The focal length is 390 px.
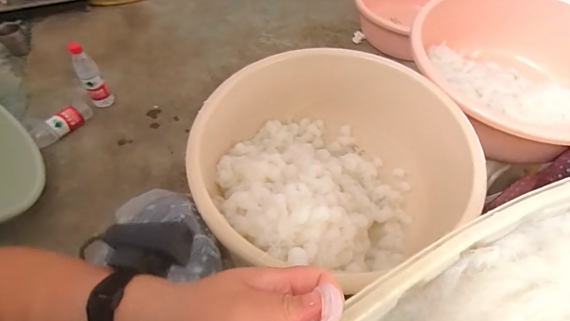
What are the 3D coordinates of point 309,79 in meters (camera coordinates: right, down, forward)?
(0.051, -0.164, 0.768)

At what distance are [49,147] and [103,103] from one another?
20.0cm

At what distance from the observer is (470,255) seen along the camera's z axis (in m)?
0.530

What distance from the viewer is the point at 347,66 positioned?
30.07 inches

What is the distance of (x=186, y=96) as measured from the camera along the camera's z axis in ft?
4.187

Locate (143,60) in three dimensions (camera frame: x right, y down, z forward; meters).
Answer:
(-0.499, -0.354, 1.383)

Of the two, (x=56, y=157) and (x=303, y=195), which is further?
(x=56, y=157)

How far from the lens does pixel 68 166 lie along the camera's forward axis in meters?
1.108

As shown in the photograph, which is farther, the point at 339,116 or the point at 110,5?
the point at 110,5

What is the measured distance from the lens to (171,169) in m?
1.113

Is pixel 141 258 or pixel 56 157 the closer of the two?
pixel 141 258

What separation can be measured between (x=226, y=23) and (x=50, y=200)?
0.874 m

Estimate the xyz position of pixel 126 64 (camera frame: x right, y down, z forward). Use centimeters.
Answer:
(-56.4, -34.6, 140.1)

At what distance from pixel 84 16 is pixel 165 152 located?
795 millimetres

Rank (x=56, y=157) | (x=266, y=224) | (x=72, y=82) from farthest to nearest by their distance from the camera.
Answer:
(x=72, y=82), (x=56, y=157), (x=266, y=224)

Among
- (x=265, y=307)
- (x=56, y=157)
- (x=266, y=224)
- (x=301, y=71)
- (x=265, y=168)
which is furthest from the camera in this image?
(x=56, y=157)

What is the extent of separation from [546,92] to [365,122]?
0.352 m

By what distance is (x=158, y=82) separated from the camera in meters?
1.326

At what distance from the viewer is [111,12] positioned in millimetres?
1533

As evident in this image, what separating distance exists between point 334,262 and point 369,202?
185 mm

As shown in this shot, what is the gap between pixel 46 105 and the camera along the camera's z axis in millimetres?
1264

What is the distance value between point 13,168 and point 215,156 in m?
0.695

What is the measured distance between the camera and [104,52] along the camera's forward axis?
1.411 metres
